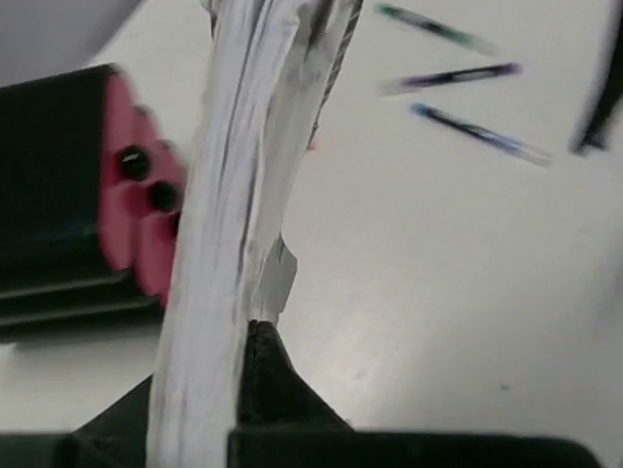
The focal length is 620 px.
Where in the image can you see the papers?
(241, 165)

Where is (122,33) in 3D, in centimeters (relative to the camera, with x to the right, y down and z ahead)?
(-24.1, -25.6, 77.8)

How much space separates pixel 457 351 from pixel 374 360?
0.235ft

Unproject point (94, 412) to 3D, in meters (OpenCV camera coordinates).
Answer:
(-0.209, 0.172, 0.570)

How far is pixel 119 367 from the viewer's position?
1.922ft

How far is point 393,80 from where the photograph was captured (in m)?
0.673

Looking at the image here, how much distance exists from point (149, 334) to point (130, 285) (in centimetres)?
11.5

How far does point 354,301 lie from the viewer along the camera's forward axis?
22.66 inches

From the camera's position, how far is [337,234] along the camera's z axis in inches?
23.92

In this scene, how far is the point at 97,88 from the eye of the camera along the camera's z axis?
50.2cm

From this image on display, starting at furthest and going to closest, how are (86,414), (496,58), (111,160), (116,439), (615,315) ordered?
(496,58)
(86,414)
(615,315)
(111,160)
(116,439)

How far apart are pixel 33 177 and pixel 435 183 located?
0.368m

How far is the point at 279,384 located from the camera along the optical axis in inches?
3.89

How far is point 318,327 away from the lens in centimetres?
57.0

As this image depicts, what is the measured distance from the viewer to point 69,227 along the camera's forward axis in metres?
0.444

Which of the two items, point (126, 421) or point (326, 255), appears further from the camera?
point (326, 255)

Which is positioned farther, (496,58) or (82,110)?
(496,58)

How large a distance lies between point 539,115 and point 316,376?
0.335 meters
